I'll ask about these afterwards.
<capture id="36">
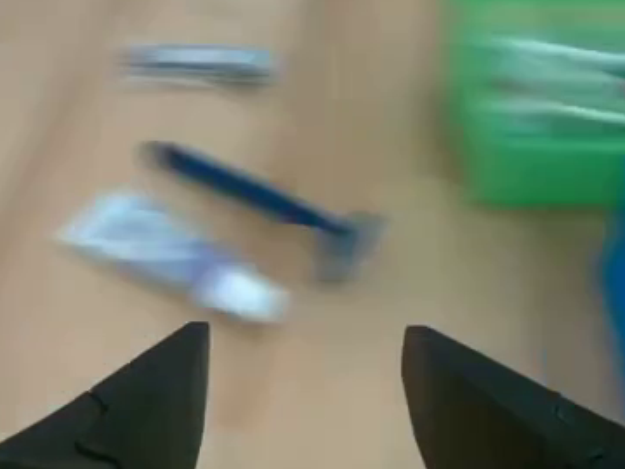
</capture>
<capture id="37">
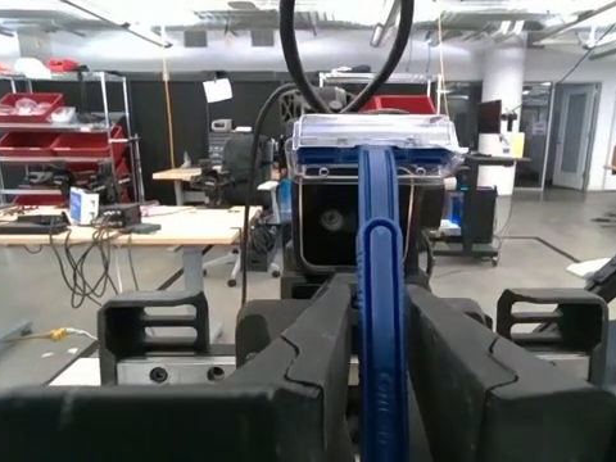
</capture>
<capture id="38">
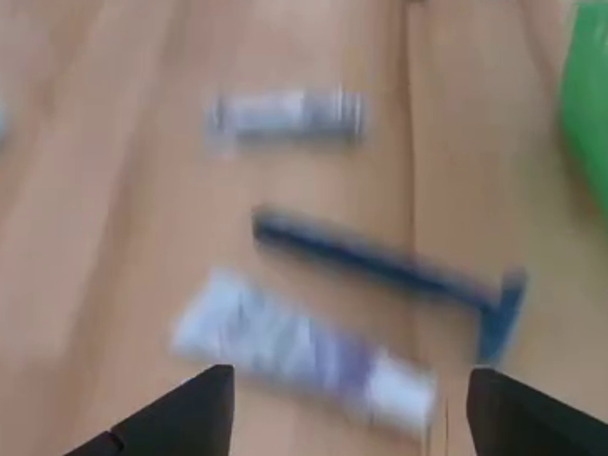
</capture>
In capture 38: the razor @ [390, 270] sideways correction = Right 2 cm.
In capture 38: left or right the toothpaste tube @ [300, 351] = Left.
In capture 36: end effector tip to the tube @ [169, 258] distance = 14 cm.
